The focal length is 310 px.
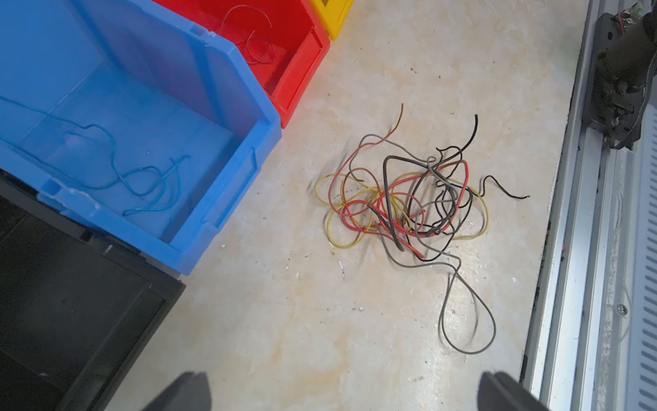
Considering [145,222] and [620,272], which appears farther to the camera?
[620,272]

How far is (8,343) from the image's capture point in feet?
0.830

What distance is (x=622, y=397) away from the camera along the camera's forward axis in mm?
282

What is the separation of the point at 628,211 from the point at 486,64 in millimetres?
229

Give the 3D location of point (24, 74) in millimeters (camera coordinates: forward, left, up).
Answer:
(285, 271, 109)

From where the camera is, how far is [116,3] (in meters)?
0.248

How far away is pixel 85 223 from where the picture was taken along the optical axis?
0.212 meters

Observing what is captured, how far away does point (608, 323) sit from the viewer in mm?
304

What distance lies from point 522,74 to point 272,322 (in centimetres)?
41.8

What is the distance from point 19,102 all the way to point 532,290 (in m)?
0.515

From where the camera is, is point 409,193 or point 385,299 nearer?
point 385,299

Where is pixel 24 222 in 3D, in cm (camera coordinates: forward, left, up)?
(28.3, 26.9, -1.4)

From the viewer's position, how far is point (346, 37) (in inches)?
15.51

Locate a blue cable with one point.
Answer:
(95, 159)

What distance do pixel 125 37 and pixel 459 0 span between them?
1.375ft

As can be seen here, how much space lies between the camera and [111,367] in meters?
0.230

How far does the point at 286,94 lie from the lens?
0.316 metres

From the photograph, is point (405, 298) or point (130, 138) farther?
point (130, 138)
